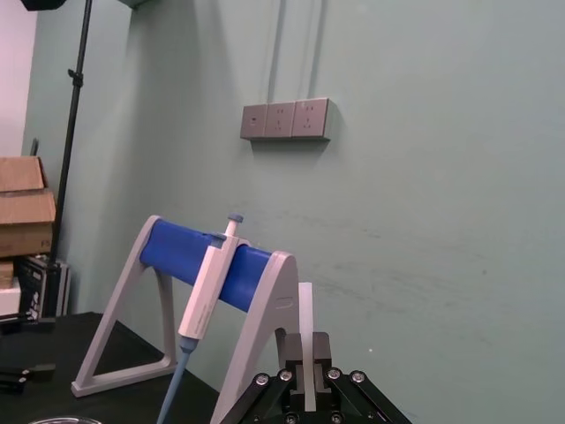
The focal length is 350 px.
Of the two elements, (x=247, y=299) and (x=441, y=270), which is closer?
(x=247, y=299)

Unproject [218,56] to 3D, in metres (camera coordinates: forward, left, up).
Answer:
(1.053, 0.206, 0.489)

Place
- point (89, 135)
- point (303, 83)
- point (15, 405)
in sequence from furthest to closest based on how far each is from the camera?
point (89, 135) → point (303, 83) → point (15, 405)

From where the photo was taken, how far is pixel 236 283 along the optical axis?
393 millimetres

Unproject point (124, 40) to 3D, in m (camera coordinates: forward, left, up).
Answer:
(1.432, 0.670, 0.738)

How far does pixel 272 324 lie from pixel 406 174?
45.2 centimetres

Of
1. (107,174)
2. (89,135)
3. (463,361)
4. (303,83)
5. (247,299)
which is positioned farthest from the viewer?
(89,135)

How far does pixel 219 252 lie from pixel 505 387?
1.700 ft

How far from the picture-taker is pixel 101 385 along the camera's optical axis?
516 millimetres

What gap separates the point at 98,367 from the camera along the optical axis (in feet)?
1.93

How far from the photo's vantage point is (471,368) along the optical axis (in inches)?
23.14

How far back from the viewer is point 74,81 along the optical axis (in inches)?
38.98

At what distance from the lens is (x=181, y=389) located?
558 mm

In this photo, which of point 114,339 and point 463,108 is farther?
point 114,339

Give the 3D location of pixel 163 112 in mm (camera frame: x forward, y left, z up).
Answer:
(1215, 429, 369)

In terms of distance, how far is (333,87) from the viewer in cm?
79.8

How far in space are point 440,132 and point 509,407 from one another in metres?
0.48

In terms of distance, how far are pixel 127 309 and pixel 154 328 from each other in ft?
0.60

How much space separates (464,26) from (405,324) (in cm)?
56.6

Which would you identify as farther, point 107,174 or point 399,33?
point 107,174

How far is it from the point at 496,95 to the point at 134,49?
132.6 cm

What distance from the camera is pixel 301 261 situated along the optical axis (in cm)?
81.8

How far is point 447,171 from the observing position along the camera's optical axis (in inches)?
25.06
